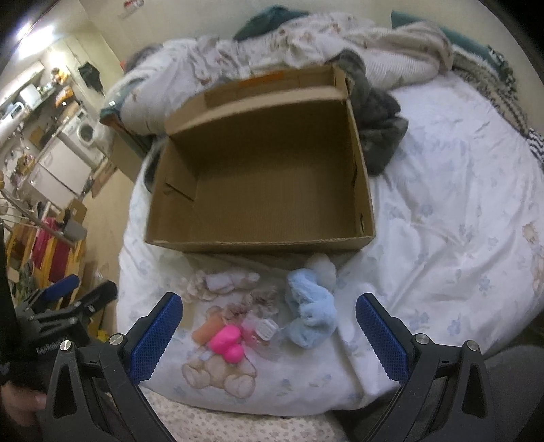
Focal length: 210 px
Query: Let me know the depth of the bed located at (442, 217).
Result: 23.6 centimetres
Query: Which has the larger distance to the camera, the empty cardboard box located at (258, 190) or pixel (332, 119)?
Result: the empty cardboard box located at (258, 190)
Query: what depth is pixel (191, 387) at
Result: 23.1 centimetres
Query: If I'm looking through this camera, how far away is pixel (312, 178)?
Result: 31.2 centimetres
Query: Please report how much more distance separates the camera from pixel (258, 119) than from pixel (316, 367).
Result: 5.3 centimetres
